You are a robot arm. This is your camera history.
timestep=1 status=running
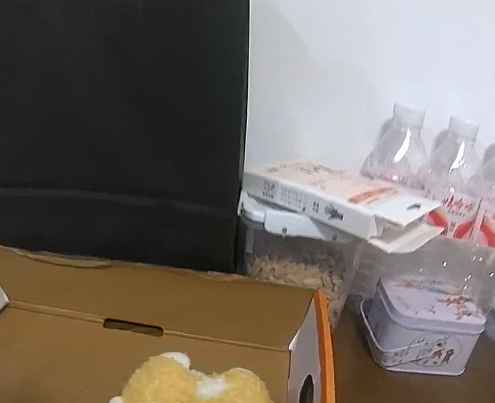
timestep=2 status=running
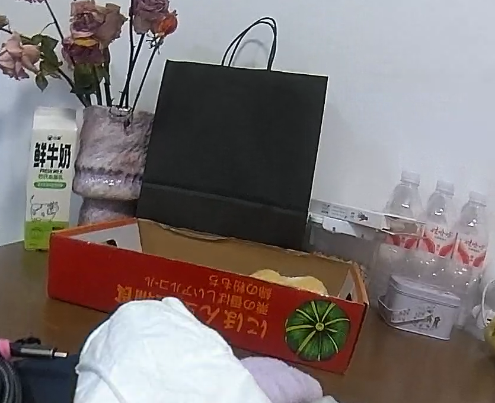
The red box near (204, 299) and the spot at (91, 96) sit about 45.1 cm from each other.
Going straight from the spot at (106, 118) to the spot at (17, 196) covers 32.0 cm.
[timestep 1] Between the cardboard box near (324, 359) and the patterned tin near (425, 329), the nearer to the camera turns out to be the cardboard box.
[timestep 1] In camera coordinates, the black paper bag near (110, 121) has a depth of 34.1 cm.
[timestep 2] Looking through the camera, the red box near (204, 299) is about 39.5 cm away.
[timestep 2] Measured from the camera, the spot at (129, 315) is 15.3 cm away.
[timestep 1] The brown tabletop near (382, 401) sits 33.1 cm from the camera.
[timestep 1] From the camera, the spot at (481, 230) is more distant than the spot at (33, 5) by 9.6 cm.
